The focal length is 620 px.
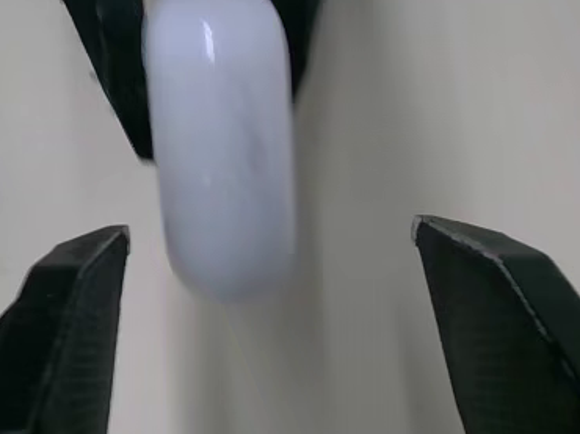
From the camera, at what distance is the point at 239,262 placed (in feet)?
0.281

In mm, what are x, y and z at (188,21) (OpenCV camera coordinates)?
(-14, -26, 80)

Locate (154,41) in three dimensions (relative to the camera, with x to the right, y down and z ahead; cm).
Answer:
(-1.9, -2.4, 8.2)

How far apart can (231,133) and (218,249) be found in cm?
1.6

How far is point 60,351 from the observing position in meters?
0.065

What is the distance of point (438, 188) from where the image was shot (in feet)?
0.596

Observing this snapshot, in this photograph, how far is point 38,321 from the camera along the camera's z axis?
68 mm

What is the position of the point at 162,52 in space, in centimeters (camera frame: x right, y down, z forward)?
(-1.7, -2.2, 8.1)

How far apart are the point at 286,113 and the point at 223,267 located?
0.023m

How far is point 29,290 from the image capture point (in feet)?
0.242

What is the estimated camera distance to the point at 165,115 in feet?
0.270

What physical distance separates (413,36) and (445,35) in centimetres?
1.1

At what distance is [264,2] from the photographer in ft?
0.282

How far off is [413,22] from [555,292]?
0.134 m

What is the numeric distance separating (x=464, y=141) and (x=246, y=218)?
0.120 m

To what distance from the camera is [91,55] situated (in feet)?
0.310

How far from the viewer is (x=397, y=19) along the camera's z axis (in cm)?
18.9

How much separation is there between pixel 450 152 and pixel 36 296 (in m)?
0.140
